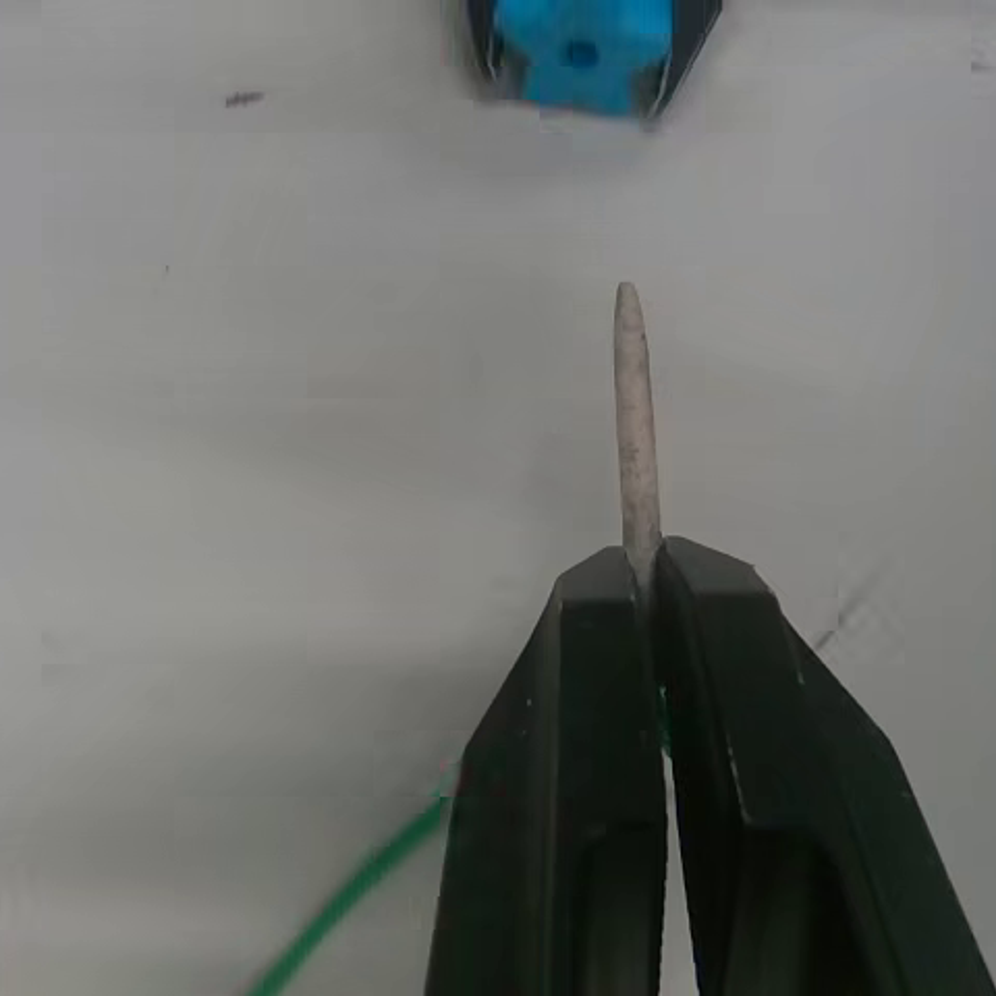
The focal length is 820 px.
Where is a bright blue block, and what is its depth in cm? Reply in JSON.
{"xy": [588, 50], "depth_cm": 15.8}
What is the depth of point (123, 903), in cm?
11.6
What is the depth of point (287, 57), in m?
0.167
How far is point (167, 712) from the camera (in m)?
0.124
